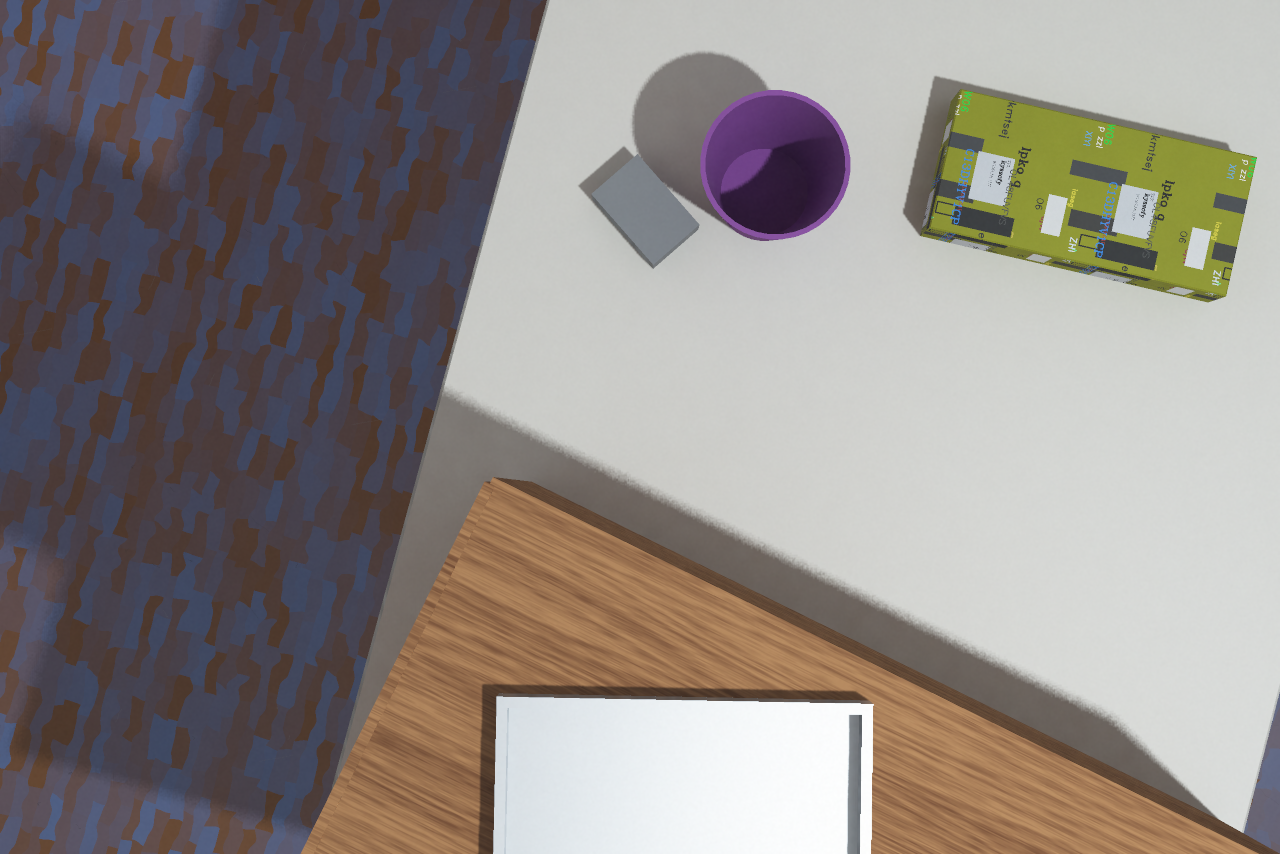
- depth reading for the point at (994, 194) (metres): 1.148
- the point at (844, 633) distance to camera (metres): 1.177
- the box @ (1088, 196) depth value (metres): 1.148
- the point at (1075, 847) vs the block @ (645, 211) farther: block @ (645, 211)
